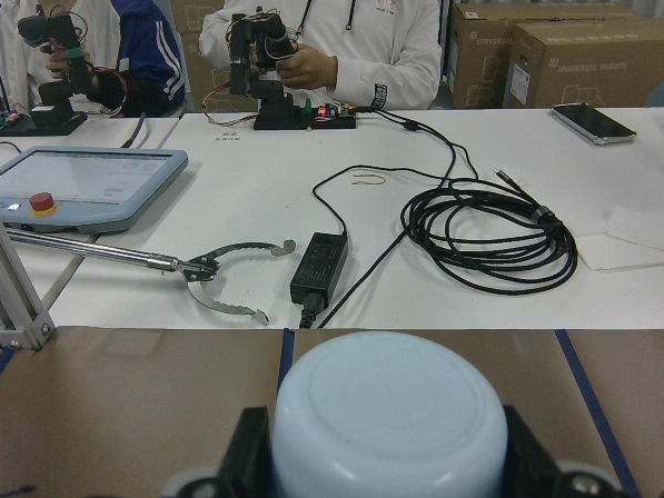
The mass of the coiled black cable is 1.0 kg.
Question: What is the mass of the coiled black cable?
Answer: 1.0 kg

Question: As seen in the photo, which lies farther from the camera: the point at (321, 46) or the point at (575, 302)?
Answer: the point at (321, 46)

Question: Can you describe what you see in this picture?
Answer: A white table holds a coiled black cable with a power adapter, a metal gripper arm, a tablet-like controller and a phone, while two people behind it handle small dark robot arms near cardboard boxes.

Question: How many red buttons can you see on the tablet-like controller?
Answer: One

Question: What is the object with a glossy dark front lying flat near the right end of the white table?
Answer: A smartphone

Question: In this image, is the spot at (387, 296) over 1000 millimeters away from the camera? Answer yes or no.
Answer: no

